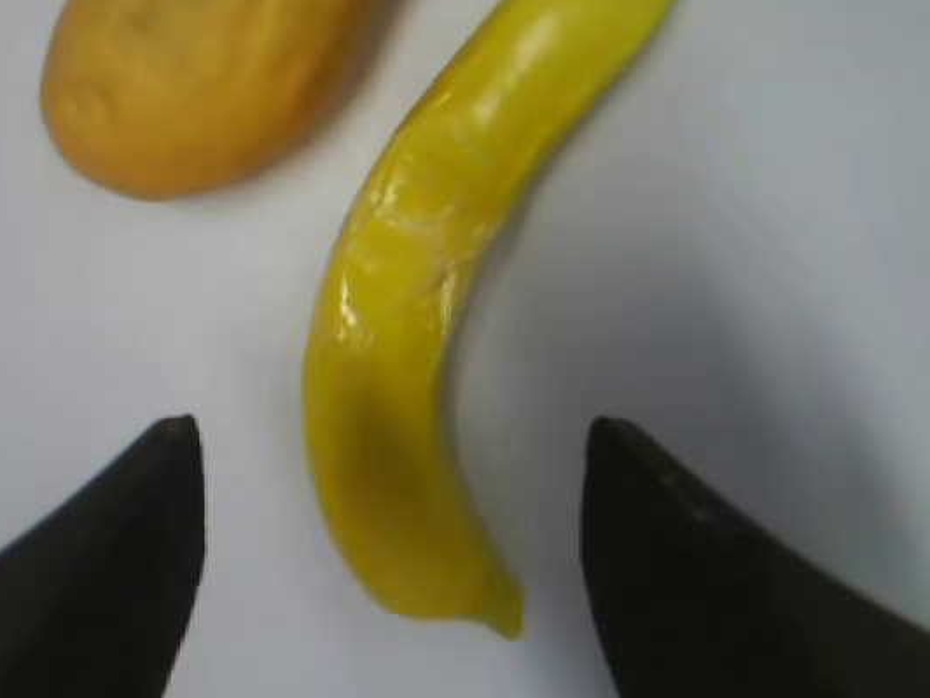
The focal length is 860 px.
Q: After a horizontal flip of the picture, which one should I tell a viewer is the leftmost, the dull orange-yellow oblong fruit located at (231, 16) or the banana?
A: the banana
Q: Looking from the camera, should the label 'the banana is on the right of the dull orange-yellow oblong fruit located at (231, 16)' be rejected?
A: no
Q: A scanner reads this picture one horizontal line at a time, beginning with the top line. Which of the banana or the dull orange-yellow oblong fruit located at (231, 16) does it reach first?
A: the dull orange-yellow oblong fruit
Q: Compared with the dull orange-yellow oblong fruit located at (231, 16), does the banana have more room between it and the photo's top edge?
A: yes
